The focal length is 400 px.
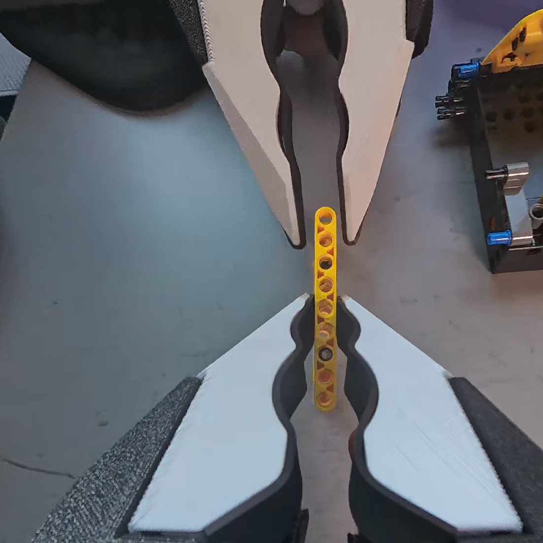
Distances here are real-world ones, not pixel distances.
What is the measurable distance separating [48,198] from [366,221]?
7.25 inches

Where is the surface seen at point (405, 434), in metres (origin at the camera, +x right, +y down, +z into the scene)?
(0.027, 0.033, 0.072)

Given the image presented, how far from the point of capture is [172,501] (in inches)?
2.55

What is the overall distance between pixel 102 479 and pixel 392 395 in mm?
59

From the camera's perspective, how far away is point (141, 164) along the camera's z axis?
25.6 centimetres

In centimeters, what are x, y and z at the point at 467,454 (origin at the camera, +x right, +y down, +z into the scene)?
(3.7, 3.5, 6.6)

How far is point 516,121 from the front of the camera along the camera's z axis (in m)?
0.181

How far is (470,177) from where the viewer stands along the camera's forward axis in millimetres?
201

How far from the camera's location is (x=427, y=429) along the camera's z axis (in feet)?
0.238

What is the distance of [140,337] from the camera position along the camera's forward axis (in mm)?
210

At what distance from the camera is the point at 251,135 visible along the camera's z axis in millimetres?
145

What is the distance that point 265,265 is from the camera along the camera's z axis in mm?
210

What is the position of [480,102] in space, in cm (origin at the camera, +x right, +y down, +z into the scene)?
(10.1, -7.8, 19.0)

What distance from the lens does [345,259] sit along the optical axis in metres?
0.199
